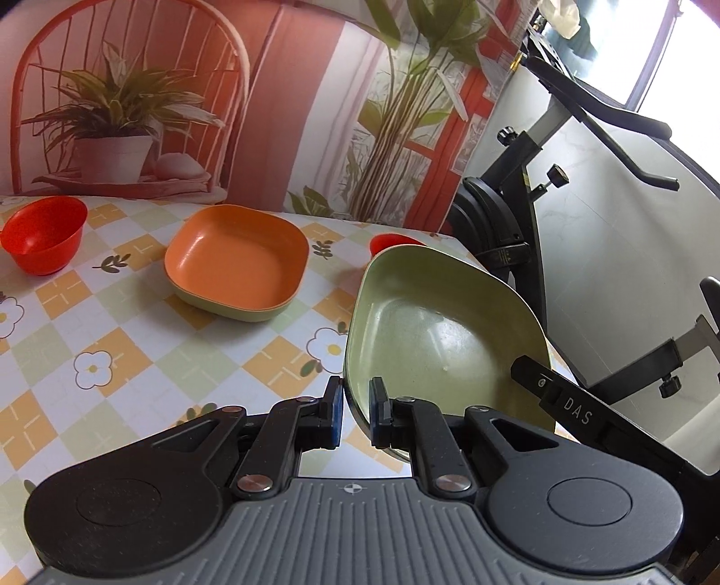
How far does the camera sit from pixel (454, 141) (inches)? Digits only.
23.9
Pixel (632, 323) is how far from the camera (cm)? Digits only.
70.1
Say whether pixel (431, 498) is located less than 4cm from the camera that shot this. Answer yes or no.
No
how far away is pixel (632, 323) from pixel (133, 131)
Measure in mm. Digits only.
1200
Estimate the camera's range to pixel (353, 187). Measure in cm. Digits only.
61.4
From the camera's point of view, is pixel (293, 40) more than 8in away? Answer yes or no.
Yes
